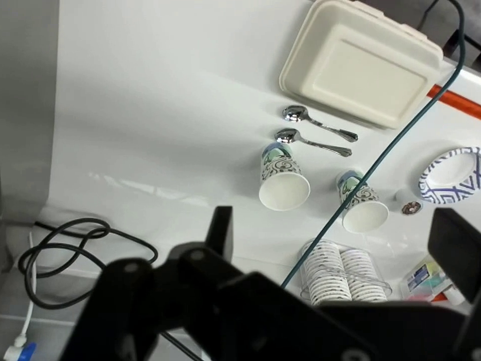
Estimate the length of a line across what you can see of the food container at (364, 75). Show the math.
Actual size ≈ 21.7 cm
Edge pixels: (296, 36), (426, 94)
Apparent size = √((426 - 296)² + (94 - 36)²) = 142 px
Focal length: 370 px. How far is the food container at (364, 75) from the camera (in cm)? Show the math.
Distance from the camera = focal length · actual size / apparent size = 370 · 21.7 / 142 = 56.5 cm
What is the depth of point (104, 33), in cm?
53.3
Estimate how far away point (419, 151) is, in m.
0.722
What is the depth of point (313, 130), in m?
0.671
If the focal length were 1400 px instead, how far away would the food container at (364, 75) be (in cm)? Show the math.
Distance from the camera = focal length · actual size / apparent size = 1400 · 21.7 / 142 = 213.9 cm
